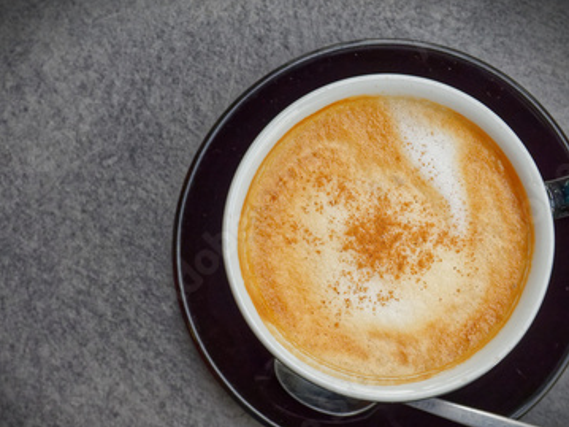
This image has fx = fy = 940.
Set the gripper width for the cappuccino in cup @ x=387, y=237: how wide is it?

Approx. 10.9 cm.

Estimate how far from the lens the cappuccino in cup @ x=387, y=237 is.

Approx. 31.5 cm.

How far back from the lens is the dark purple saucer @ x=249, y=351?

Approx. 35.9 cm.

From this vantage point, how far off is the metal spoon @ x=465, y=418?

Approx. 33.7 cm.

